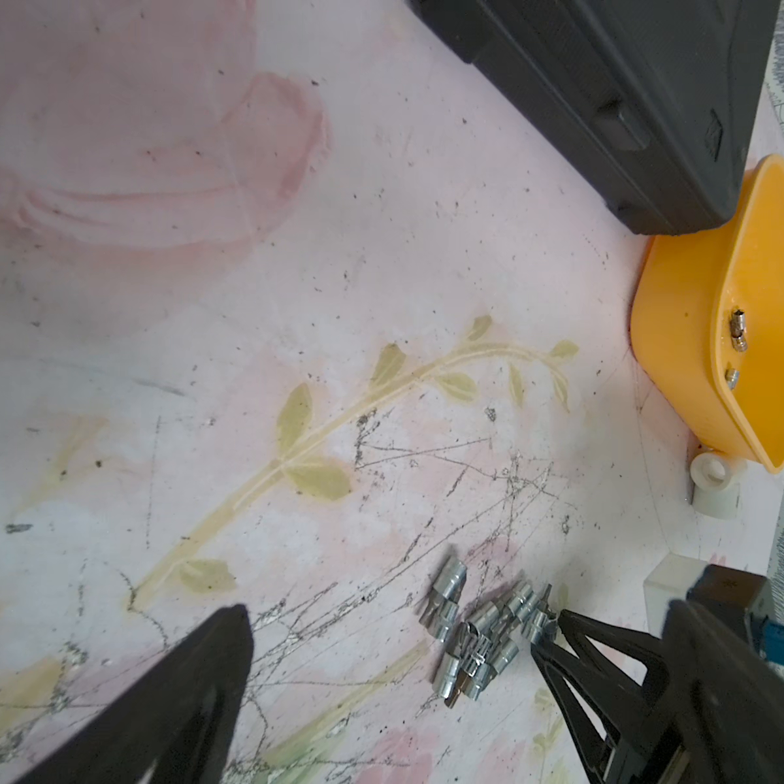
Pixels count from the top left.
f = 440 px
How far do I need to slide sideways to line up with the black case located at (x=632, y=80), in mm?
74 millimetres right

How deep is the black case relative to the fingertips, in the gripper's pointing direction, in mm?
155 millimetres

The black case relative to the end effector axis, up/down, as seen from the wrist camera, in mm?
111 millimetres up

